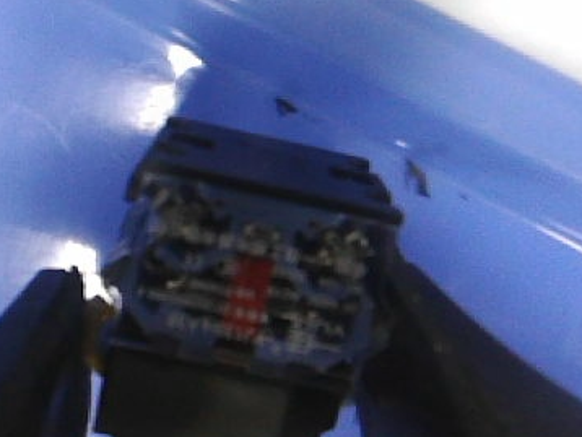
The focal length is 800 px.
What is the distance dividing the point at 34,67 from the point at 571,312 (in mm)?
118

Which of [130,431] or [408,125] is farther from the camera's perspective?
[408,125]

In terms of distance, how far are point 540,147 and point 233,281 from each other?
0.196 ft

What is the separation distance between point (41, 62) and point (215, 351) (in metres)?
0.076

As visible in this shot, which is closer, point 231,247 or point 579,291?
point 231,247

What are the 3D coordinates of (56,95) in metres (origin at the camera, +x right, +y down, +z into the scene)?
(-0.046, -0.024, 0.152)

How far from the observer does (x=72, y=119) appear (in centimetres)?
15.3

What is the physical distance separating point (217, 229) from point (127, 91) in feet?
0.197

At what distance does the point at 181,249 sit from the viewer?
0.338 ft

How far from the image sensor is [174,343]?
10.5 cm

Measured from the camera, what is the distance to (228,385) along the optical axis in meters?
0.106

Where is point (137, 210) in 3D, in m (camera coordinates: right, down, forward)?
(-0.021, -0.001, 0.108)

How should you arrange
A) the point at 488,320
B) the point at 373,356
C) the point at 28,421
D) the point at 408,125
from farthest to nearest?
1. the point at 488,320
2. the point at 408,125
3. the point at 373,356
4. the point at 28,421

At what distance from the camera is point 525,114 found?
0.131m

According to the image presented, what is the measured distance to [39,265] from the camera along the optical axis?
0.526 feet

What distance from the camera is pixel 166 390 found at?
0.106 m

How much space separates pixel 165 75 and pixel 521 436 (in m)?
0.099

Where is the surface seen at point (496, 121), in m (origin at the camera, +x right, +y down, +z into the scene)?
(0.033, -0.016, 0.132)

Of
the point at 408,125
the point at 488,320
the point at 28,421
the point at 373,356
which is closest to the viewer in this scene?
the point at 28,421

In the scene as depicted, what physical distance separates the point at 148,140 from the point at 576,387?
101mm

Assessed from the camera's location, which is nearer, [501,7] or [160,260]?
[160,260]

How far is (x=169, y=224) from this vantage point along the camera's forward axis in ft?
0.338

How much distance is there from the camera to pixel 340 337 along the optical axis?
106mm
